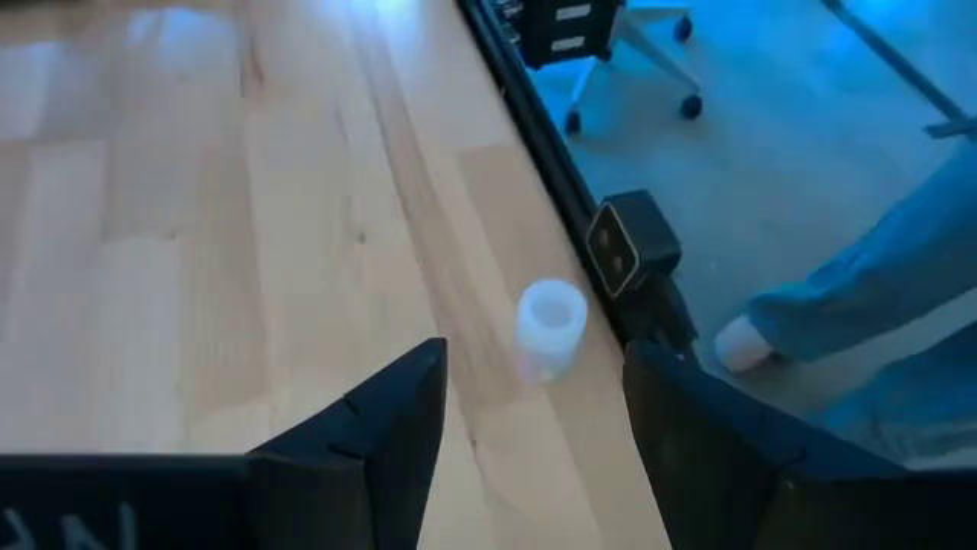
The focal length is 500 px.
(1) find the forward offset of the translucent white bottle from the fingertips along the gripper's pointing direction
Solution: 114 millimetres
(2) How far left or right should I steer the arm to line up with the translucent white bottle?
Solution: 17 millimetres to the right
